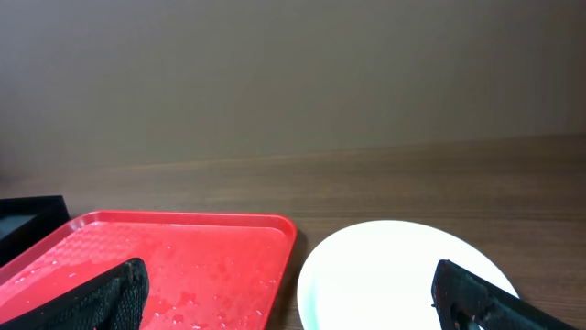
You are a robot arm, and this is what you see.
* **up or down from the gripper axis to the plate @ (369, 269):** down
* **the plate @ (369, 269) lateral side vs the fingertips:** right
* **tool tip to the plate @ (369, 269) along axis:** 171 mm
